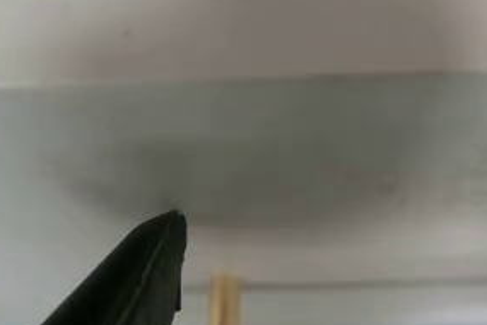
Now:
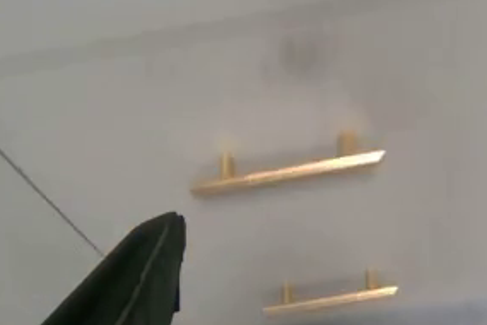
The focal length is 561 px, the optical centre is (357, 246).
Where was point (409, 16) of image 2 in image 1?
out of view
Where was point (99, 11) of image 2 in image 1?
out of view
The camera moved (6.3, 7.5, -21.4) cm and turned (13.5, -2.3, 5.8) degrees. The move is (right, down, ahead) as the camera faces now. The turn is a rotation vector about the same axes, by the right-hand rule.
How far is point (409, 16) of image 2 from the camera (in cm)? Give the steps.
In image 1: out of view, so can't triangulate
Depth ~ 35.4 cm
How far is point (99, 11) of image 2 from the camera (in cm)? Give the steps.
In image 1: out of view, so can't triangulate
Depth ~ 31.9 cm
